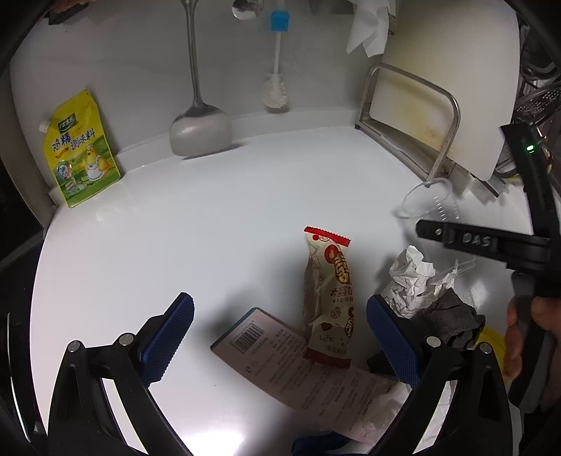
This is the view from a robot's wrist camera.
I need to know if the surface at <417, 307> is closer than 80 millimeters to the camera. Reply YES or NO.
=> NO
At what distance from the camera does the surface at <127, 95> appear?
=> 212 millimeters
Which is the far one, the surface at <173, 283> or the surface at <318, 410>?
=> The surface at <173, 283>
